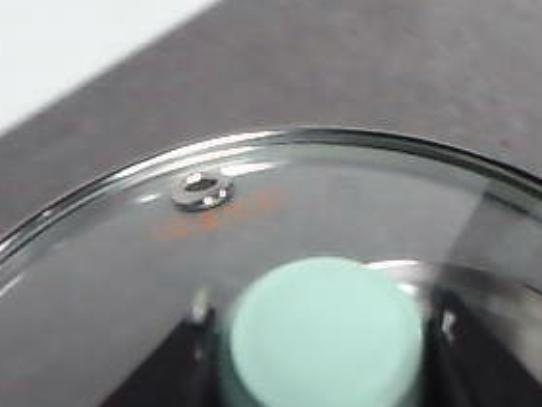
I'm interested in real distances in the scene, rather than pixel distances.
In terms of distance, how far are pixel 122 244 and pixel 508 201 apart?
79 mm

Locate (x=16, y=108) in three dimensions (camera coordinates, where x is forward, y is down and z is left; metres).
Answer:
(0.638, -0.068, 0.182)

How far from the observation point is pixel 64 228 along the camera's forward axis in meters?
0.182

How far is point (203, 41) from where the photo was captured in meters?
0.702

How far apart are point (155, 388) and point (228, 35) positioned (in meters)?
0.629

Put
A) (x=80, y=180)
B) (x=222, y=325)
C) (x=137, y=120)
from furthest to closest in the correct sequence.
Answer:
1. (x=137, y=120)
2. (x=80, y=180)
3. (x=222, y=325)

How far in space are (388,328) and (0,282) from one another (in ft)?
0.310

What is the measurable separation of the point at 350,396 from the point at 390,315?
13 mm

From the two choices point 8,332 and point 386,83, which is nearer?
point 8,332

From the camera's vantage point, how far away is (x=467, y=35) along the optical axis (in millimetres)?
694

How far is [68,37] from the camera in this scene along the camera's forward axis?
0.641 meters

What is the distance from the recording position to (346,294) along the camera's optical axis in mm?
112

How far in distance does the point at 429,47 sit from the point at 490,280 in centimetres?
54.2

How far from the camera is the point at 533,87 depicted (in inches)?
25.36

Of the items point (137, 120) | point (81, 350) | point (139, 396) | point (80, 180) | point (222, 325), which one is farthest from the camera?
point (137, 120)

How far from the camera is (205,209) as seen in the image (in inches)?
7.18

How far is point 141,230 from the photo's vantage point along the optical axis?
181mm

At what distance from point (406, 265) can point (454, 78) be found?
1.681 feet

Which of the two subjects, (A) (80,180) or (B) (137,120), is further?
(B) (137,120)

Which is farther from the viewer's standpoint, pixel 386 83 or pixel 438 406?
pixel 386 83

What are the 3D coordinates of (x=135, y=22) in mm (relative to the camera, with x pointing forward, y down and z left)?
(684, -142, 106)

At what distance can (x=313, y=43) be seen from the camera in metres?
0.694

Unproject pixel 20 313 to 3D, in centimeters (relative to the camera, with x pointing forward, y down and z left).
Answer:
(17.2, 2.0, 4.7)
